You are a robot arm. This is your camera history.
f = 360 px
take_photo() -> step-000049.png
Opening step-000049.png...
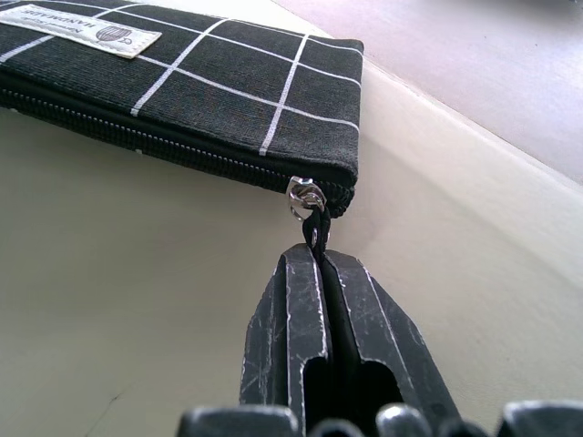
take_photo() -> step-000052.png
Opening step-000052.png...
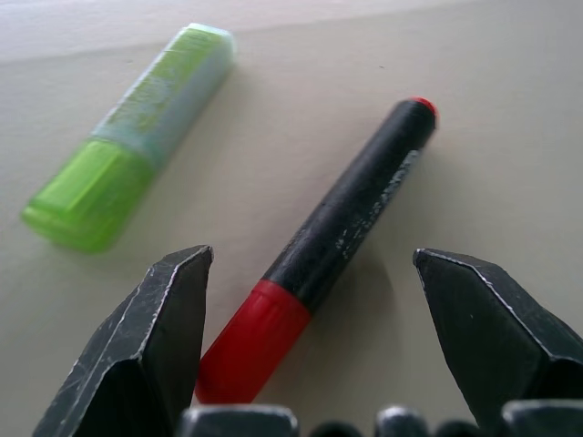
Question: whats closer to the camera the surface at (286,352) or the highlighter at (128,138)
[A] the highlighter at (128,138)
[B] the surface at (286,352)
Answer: [B] the surface at (286,352)

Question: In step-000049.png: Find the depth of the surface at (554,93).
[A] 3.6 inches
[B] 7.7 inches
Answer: [B] 7.7 inches

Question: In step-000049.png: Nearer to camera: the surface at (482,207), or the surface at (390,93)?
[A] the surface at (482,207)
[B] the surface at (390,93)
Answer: [A] the surface at (482,207)

